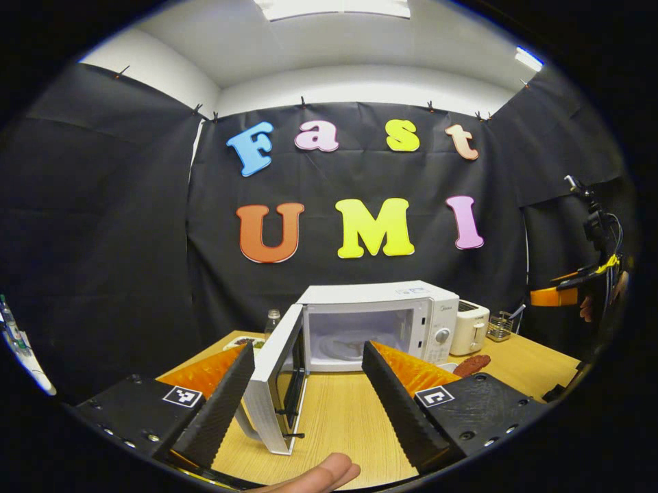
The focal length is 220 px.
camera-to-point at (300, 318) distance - 17.2 inches
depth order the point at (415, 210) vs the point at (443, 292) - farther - the point at (415, 210)
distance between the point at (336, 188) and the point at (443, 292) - 27.5 inches
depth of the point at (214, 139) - 38.6 inches
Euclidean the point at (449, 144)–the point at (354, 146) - 22.1 inches
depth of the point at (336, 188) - 38.6 inches
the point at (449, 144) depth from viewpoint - 38.6 inches
